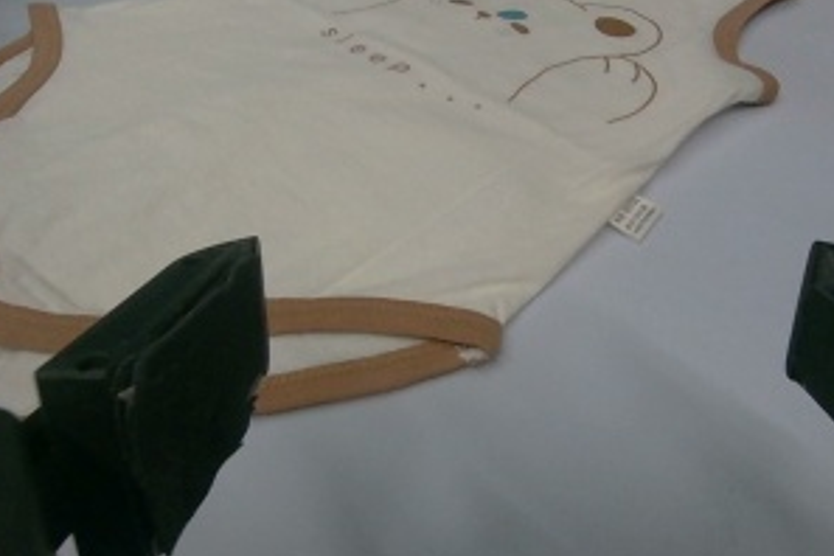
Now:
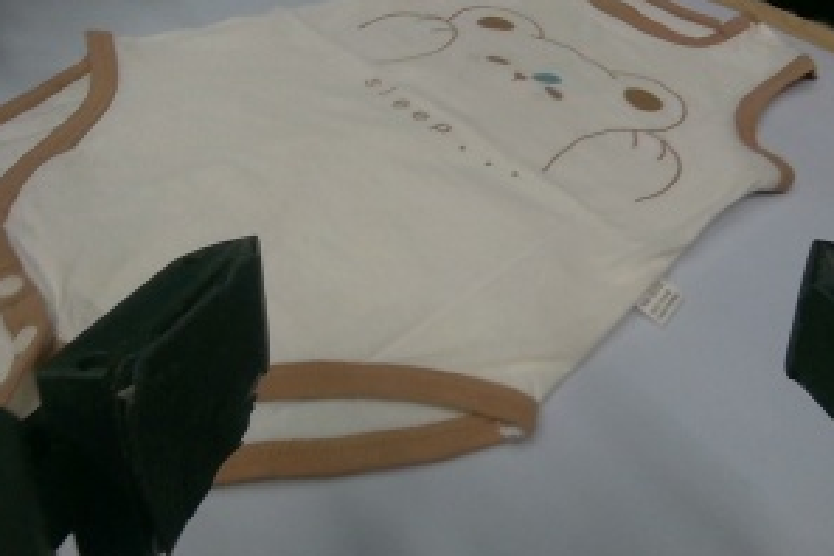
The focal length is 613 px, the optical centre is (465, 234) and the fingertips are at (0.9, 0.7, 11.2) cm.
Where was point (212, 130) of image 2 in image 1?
[158, 88]
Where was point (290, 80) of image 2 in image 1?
[242, 35]
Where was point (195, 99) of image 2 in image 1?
[141, 60]
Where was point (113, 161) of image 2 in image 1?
[53, 124]
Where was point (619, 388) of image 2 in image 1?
[591, 306]
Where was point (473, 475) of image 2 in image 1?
[431, 402]
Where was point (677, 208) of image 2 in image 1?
[652, 126]
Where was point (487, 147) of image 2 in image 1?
[448, 83]
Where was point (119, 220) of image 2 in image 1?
[56, 178]
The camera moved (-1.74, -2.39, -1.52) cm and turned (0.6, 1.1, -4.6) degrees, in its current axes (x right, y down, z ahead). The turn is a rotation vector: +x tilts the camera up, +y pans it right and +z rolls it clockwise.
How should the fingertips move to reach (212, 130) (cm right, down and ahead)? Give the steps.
Match in image 1: (158, 88)
Lens distortion: small
Without the rotation = (158, 88) rotated by (-0.6, -1.1, 4.6) degrees = (157, 69)
Disparity in y = 69 - 130 = -61 px
Pixels from centre = 69 - 234 = -165 px
Depth = (focal length * move down - pixels from centre * move ahead) / disparity = (613 * (-2.39) - (-165) * (-1.52)) / (-61) = (-1465.07 - 250.8) / (-61) = -1715.87 / (-61) = 28.1 cm
Right of the camera = (x - centre x) * depth / focal length = (212 - 465) * 28.1 / 613 = -11.6 cm
Down from the camera = (y - centre y) * depth / focal length = (130 - 234) * 28.1 / 613 = -4.8 cm
Offset = (right, down, depth) - fingertips = (-11.6, -4.8, 28.1) - (0.9, 0.7, 11.2) = (-12.5, -5.5, 16.9) cm
Would closing now pinch that exact spot? no
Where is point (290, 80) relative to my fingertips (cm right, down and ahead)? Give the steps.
Match in image 1: (242, 35)
Lens distortion: small
Without the rotation = (242, 35) rotated by (-0.6, -1.1, 4.6) degrees = (246, 23)
Disparity in y = 23 - 80 = -57 px
Pixels from centre = 23 - 234 = -211 px
Depth = (focal length * move down - pixels from centre * move ahead) / disparity = (613 * (-2.39) - (-211) * (-1.52)) / (-57) = (-1465.07 - 320.72) / (-57) = -1785.79 / (-57) = 31.3 cm
Right of the camera = (x - centre x) * depth / focal length = (290 - 465) * 31.3 / 613 = -8.9 cm
Down from the camera = (y - centre y) * depth / focal length = (80 - 234) * 31.3 / 613 = -7.9 cm
Offset = (right, down, depth) - fingertips = (-8.9, -7.9, 31.3) - (0.9, 0.7, 11.2) = (-9.8, -8.6, 20.1) cm
Would closing now pinch that exact spot? no
